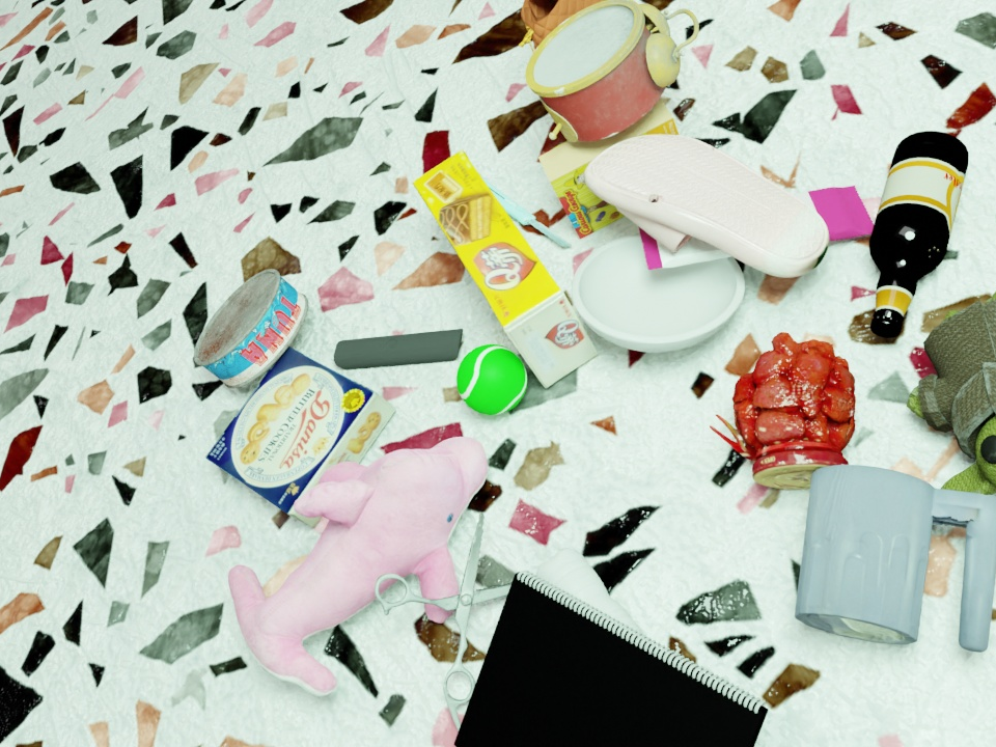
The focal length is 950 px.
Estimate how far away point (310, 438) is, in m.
0.930
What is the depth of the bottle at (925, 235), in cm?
77.9
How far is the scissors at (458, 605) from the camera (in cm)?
77.1
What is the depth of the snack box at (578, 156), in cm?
92.5
